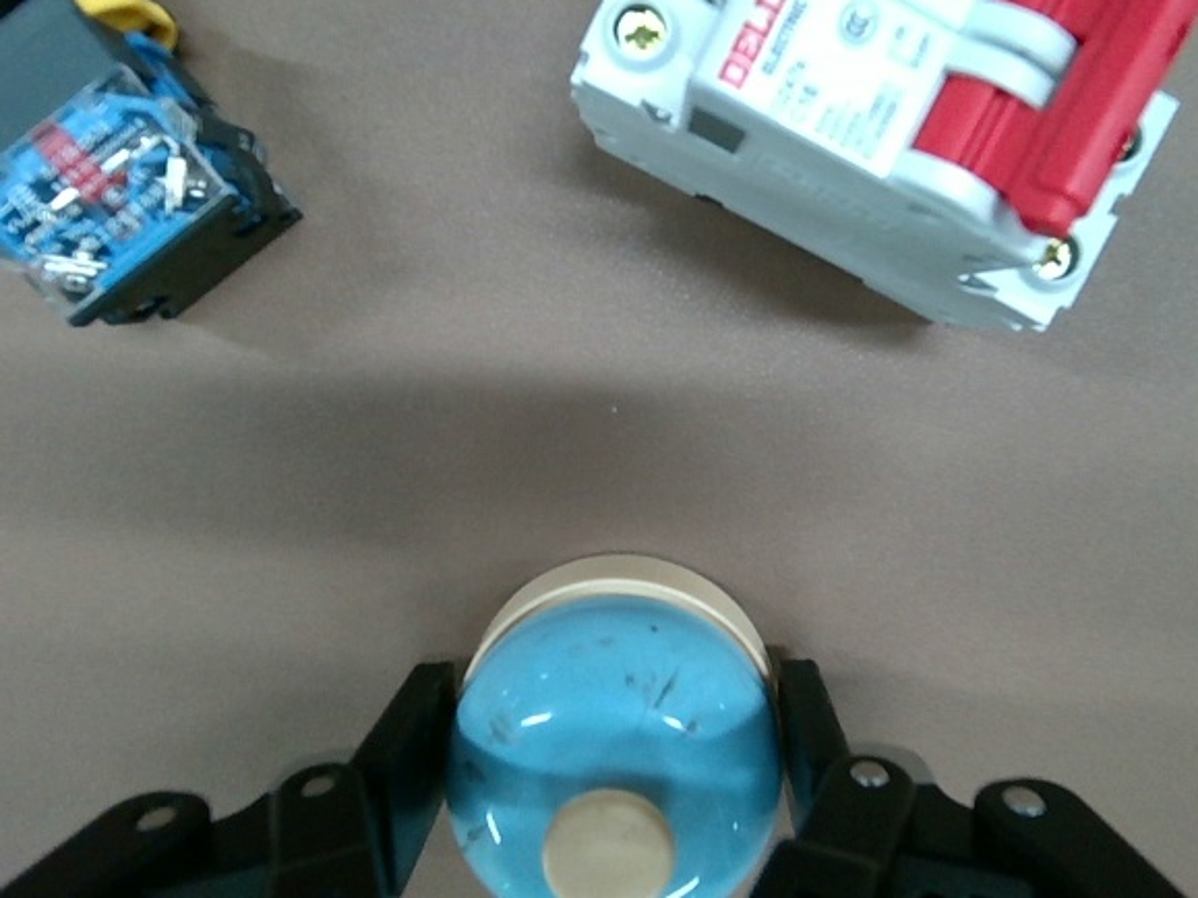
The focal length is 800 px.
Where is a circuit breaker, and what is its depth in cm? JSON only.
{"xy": [894, 100], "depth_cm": 8.5}
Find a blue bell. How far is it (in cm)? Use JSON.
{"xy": [615, 741], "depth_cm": 12.2}
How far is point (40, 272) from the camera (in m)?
0.12
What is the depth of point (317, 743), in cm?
15.6
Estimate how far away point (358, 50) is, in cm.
14.3
